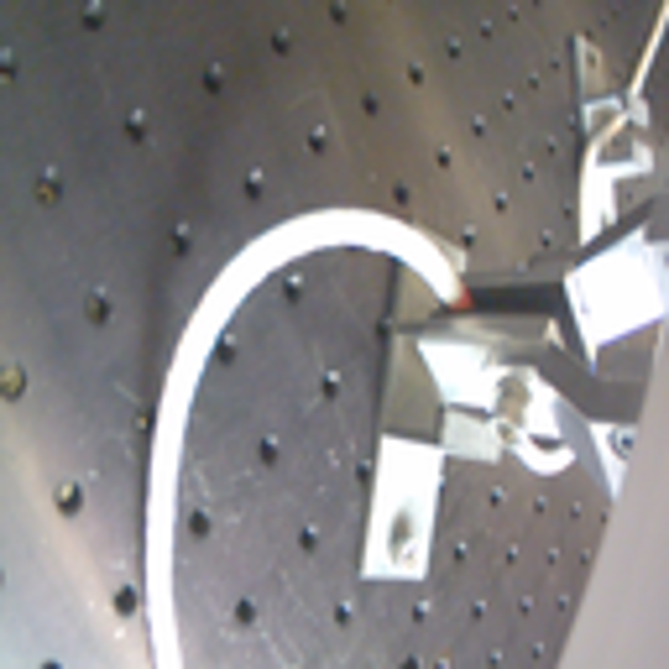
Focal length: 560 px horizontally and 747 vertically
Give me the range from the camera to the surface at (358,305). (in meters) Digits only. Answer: 0.171
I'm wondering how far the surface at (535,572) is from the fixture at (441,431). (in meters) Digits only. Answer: 0.116
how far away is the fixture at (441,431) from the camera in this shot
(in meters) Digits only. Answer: 0.153
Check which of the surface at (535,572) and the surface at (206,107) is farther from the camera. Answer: surface at (535,572)
